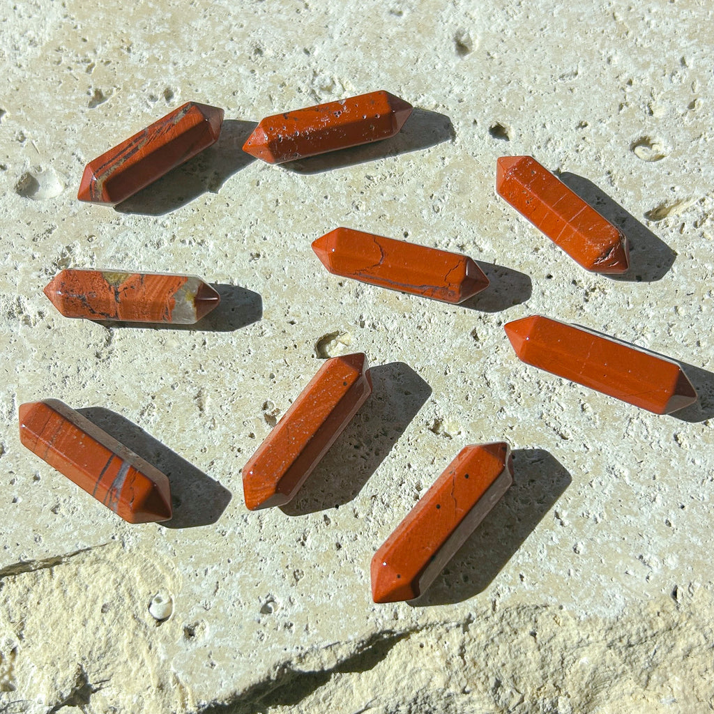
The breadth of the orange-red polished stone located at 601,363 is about 0.8 centimetres.
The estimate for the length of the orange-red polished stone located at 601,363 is 3.2 centimetres.
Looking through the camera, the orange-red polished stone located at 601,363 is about 15.4 centimetres away.
